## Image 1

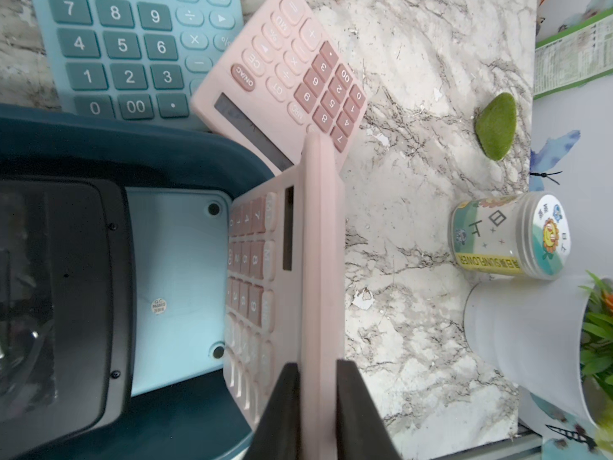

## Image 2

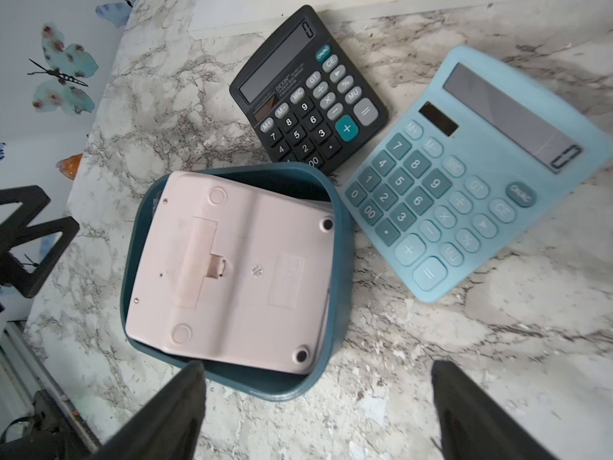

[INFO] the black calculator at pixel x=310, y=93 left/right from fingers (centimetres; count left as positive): 0.4
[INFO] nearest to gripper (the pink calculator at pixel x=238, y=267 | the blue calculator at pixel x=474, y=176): pink calculator
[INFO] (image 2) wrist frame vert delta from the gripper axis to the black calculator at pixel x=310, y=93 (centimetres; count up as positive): 6.9
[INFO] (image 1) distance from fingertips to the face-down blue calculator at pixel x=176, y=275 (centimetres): 12.1
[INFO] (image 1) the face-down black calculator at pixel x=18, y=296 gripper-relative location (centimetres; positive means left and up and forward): 12.5, 0.8, 2.9
